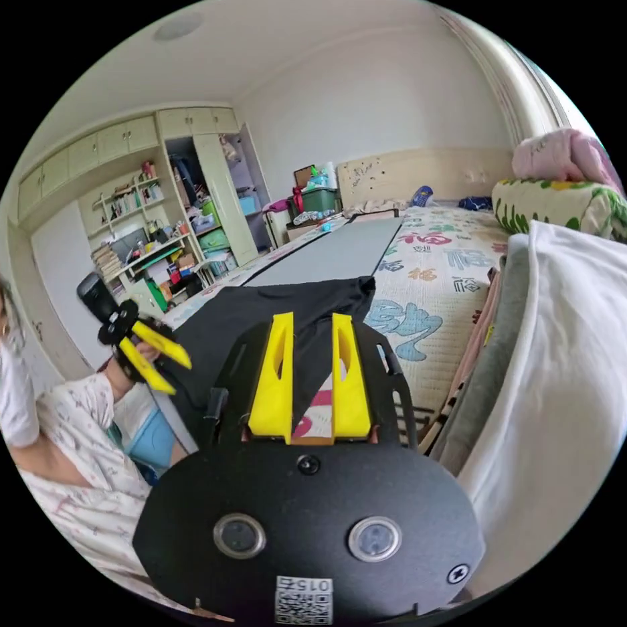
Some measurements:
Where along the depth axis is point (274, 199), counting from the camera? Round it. 249 cm
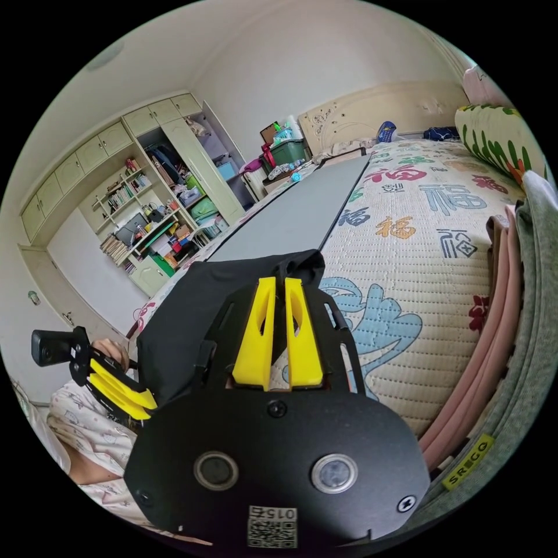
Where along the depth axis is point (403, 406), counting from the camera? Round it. 8 cm
